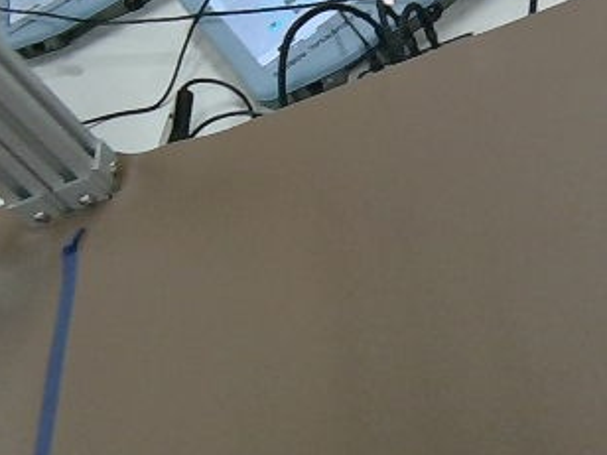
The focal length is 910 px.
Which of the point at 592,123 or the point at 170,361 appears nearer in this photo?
the point at 592,123

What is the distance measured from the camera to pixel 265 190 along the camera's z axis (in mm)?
530

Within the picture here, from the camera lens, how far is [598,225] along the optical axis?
1.333 feet

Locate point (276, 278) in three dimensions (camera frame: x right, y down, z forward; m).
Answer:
(-0.014, 0.027, 0.487)

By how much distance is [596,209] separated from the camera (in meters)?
0.411

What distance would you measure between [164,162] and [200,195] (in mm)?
46

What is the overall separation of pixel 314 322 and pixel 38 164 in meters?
0.216

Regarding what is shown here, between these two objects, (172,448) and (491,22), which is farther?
(491,22)

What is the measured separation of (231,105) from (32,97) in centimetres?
24.8

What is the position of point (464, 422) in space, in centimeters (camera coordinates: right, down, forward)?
(6.8, 8.3, 38.7)

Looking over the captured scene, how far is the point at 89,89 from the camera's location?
89.5 centimetres

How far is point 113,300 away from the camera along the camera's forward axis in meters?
0.540

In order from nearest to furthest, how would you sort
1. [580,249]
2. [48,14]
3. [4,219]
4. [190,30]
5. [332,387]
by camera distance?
1. [580,249]
2. [332,387]
3. [4,219]
4. [190,30]
5. [48,14]

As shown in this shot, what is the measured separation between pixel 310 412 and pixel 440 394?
6.5cm

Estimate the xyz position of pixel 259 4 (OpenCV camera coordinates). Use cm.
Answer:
(-3.8, -19.1, 78.1)

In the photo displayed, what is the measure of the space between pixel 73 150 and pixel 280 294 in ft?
0.575

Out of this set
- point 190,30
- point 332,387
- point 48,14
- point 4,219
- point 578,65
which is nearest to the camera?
point 332,387

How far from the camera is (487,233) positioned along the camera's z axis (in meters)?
0.435

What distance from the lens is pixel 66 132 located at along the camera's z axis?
0.558m

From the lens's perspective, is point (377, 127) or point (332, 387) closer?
point (332, 387)

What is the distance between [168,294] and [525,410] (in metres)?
0.224

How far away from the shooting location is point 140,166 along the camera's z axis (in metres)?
0.594

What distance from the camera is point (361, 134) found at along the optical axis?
516 millimetres
